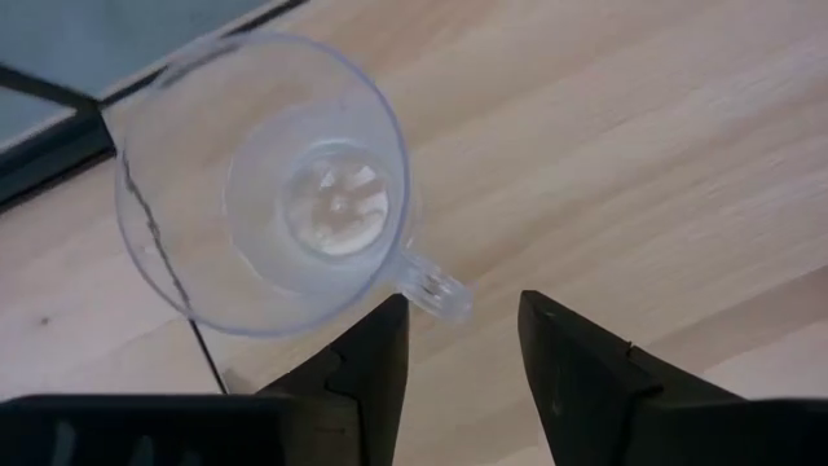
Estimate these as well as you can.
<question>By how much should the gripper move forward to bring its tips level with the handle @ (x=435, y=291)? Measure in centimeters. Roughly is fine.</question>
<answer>6</answer>
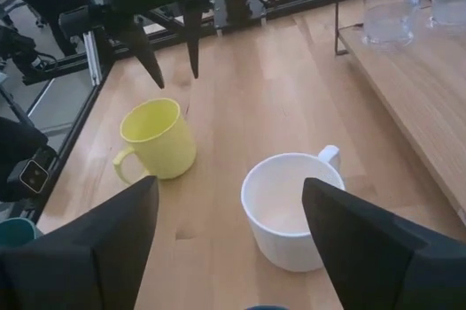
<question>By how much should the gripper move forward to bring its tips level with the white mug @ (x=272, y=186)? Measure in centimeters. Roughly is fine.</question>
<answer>16</answer>
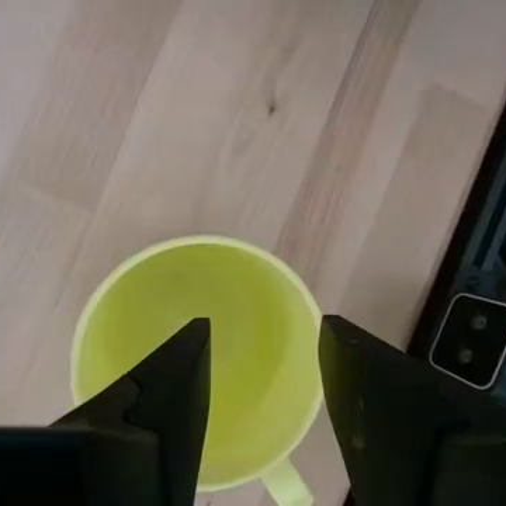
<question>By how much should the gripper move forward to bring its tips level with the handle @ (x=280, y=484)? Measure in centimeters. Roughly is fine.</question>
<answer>3</answer>
